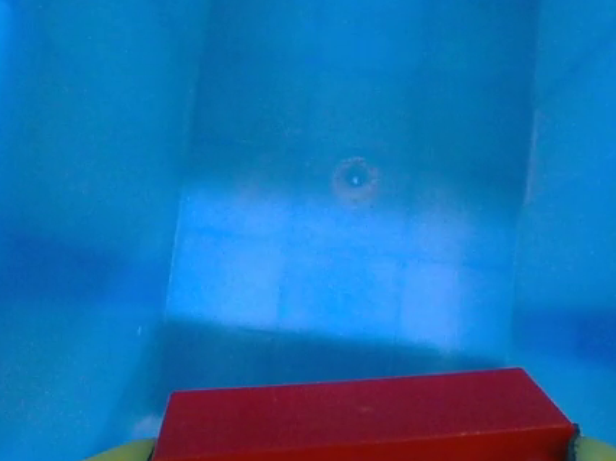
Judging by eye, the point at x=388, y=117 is 20.9 cm from the camera.
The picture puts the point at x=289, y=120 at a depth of 21.2 cm.
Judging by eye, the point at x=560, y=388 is 15.0 cm from the camera.
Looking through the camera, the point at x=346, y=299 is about 20.1 cm away.
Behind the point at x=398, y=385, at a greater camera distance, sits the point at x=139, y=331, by 9.7 cm.
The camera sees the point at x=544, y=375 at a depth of 16.1 cm.
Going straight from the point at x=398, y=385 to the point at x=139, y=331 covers 11.9 cm.
